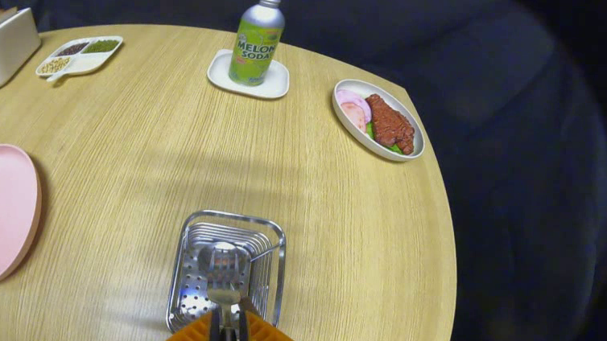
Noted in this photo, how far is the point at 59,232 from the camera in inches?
7.41

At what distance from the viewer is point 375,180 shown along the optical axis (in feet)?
1.33

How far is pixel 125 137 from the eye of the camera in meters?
0.29

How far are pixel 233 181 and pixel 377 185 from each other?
0.725 feet

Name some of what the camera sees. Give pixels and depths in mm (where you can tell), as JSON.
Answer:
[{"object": "white coaster", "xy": [270, 86], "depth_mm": 439}, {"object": "wire holder", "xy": [225, 272]}, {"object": "bottle", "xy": [257, 39], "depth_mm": 332}]

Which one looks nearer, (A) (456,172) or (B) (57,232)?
(B) (57,232)

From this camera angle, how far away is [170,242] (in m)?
0.24

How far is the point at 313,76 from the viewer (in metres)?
0.51

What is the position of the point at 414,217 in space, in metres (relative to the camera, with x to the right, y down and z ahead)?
(0.185, 0.078, 0.400)

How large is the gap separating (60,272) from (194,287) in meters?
0.15

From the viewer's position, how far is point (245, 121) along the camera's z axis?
37.7 cm

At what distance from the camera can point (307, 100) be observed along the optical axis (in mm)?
459

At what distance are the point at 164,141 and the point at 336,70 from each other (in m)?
0.43

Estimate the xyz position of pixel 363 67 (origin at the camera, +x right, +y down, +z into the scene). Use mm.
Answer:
(193, -345, 711)

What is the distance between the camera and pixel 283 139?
15.00 inches

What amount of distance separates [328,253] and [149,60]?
0.48 m

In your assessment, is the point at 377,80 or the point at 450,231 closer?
the point at 450,231

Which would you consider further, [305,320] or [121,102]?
[121,102]
